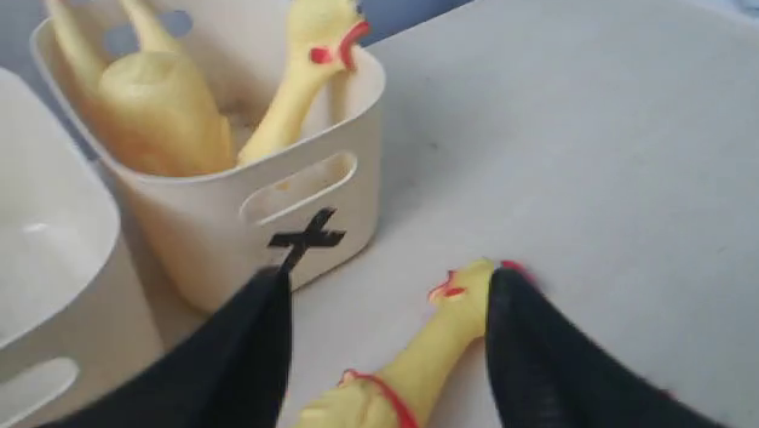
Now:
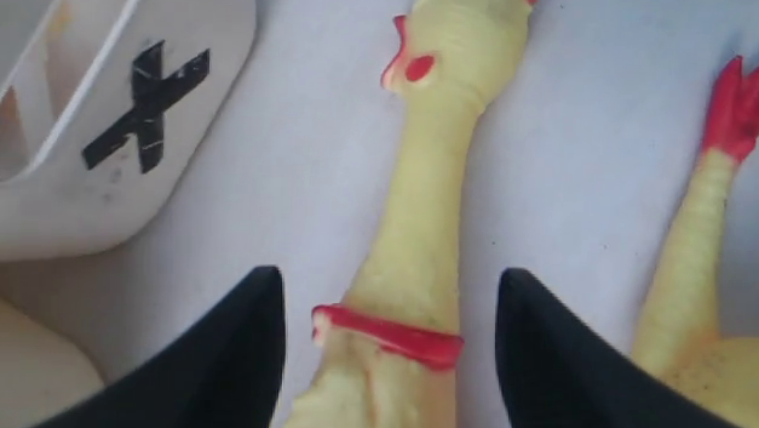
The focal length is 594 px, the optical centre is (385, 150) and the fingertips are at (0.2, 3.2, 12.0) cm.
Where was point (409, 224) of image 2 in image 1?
[419, 356]
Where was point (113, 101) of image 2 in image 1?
[300, 221]
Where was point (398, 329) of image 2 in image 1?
[392, 393]
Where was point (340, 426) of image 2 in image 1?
[345, 409]
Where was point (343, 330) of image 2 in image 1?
[361, 379]
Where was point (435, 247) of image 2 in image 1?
[429, 374]
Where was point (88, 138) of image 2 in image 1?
[280, 229]
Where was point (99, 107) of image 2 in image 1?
[295, 218]
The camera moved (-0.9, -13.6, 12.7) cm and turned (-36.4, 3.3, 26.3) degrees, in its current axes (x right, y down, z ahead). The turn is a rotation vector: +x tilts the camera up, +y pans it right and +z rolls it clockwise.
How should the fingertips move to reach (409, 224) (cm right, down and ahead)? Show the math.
In image 1: (419, 356)
Lens distortion: small
With the camera's turn undone = (419, 356) rotated by (36.4, -3.3, -26.3) degrees = (384, -50)
Parallax in y = -50 - 224 = -274 px
Pixels from centre = -50 - 150 = -200 px
Depth = (focal length × move down - pixels from centre × move ahead) / parallax = (594 × (-13.6) - (-200) × 12.7) / (-274) = (-8078.4 - (-2540)) / (-274) = -5538.4 / (-274) = 20.2 cm
Right of the camera = (x - centre x) × depth / focal length = (409 - 385) × 20.2 / 594 = 0.8 cm
Down from the camera = (y - centre y) × depth / focal length = (224 - 150) × 20.2 / 594 = 2.5 cm
From the fingertips = (right, down, depth) - fingertips = (0.8, 2.5, 20.2) - (0.2, 3.2, 12.0) = (0.6, -0.7, 8.2) cm
Would closing now pinch that exact spot? no
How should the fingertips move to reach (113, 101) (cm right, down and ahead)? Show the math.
In image 1: (300, 221)
Lens distortion: small
With the camera's turn undone = (300, 221) rotated by (36.4, -3.3, -26.3) degrees = (204, -126)
Parallax in y = -126 - 101 = -227 px
Pixels from centre = -126 - 150 = -276 px
Depth = (focal length × move down - pixels from centre × move ahead) / parallax = (594 × (-13.6) - (-276) × 12.7) / (-227) = (-8078.4 - (-3505.2)) / (-227) = -4573.2 / (-227) = 20.1 cm
Right of the camera = (x - centre x) × depth / focal length = (113 - 385) × 20.1 / 594 = -9.2 cm
Down from the camera = (y - centre y) × depth / focal length = (101 - 150) × 20.1 / 594 = -1.7 cm
From the fingertips = (right, down, depth) - fingertips = (-9.2, -1.7, 20.1) - (0.2, 3.2, 12.0) = (-9.4, -4.9, 8.1) cm
Would closing now pinch that exact spot? no
